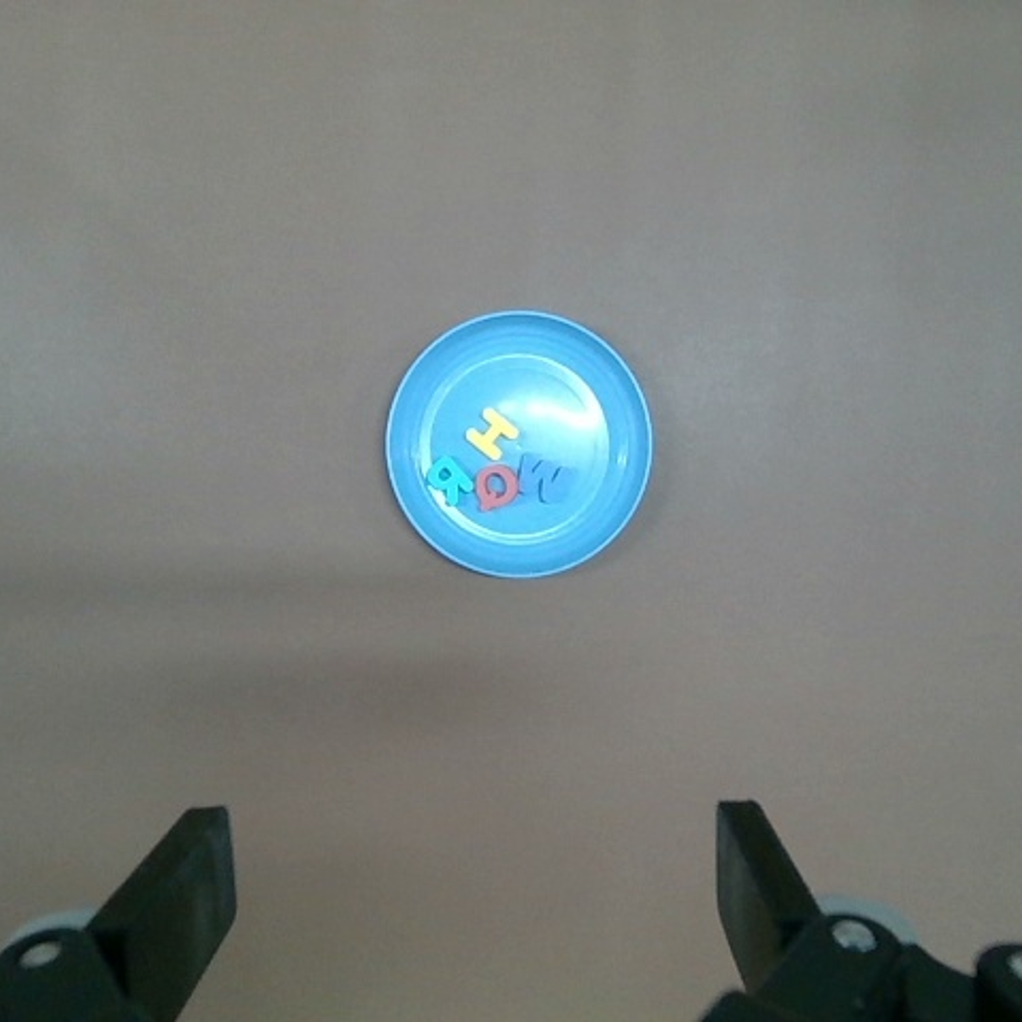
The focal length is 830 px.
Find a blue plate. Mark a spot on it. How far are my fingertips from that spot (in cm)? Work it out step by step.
Where the fingertips would meet: pixel (476, 814), depth ≈ 16.4 cm
Blue plate: pixel (518, 446), depth ≈ 62.8 cm
Ahead = object depth - fingertip depth = 62.8 - 16.4 = 46.4 cm
Right of the fingertips ≈ 0.2 cm
Down from the fingertips ≈ -11.2 cm
Straight-line distance = √(ahead² + right² + down²) = √(46.4² + 0.2² + (-11.2)²) = 47.7 cm
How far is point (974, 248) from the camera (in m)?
0.62
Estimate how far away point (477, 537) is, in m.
0.63
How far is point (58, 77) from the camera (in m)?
0.61
